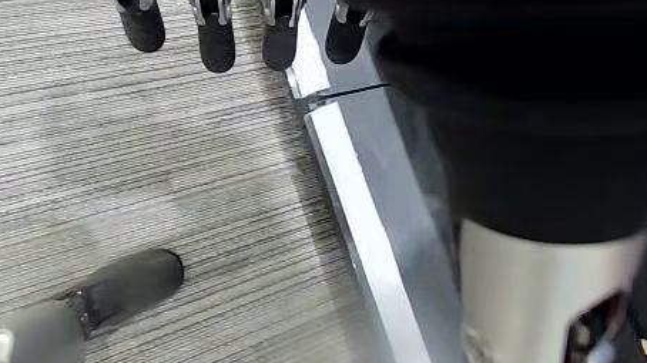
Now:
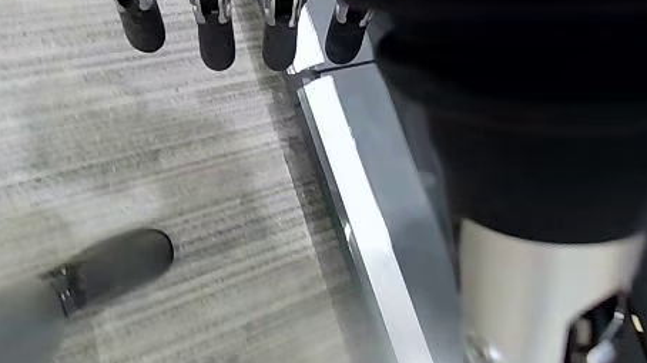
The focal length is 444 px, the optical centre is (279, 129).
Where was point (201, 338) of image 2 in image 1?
[211, 356]
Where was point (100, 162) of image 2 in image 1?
[113, 184]
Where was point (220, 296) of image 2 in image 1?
[229, 315]
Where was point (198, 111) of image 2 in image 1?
[207, 132]
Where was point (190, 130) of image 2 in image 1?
[200, 151]
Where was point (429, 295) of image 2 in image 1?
[435, 319]
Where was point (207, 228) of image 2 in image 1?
[216, 248]
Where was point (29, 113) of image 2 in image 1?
[45, 135]
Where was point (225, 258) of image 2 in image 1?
[235, 277]
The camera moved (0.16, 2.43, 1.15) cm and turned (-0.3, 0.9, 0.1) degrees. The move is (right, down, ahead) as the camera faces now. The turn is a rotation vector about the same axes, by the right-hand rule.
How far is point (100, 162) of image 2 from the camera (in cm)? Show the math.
Match in image 1: (113, 184)
Lens distortion: small
With the camera's turn undone = (113, 184) rotated by (0.3, -0.9, -0.1) degrees = (105, 182)
Disparity in y = 182 - 162 = 20 px
Pixels from centre = 182 - 129 = 53 px
Depth = (focal length × move down - pixels from centre × move ahead) / disparity = (444 × 2.43 - 53 × 1.15) / 20 = (1078.92 - 60.95) / 20 = 1017.97 / 20 = 50.9 cm
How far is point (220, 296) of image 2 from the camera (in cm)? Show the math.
Match in image 1: (229, 315)
Lens distortion: small
With the camera's turn undone = (229, 315) rotated by (0.3, -0.9, -0.1) degrees = (222, 313)
Disparity in y = 313 - 296 = 17 px
Pixels from centre = 313 - 129 = 184 px
Depth = (focal length × move down - pixels from centre × move ahead) / disparity = (444 × 2.43 - 184 × 1.15) / 17 = (1078.92 - 211.6) / 17 = 867.32 / 17 = 51.0 cm
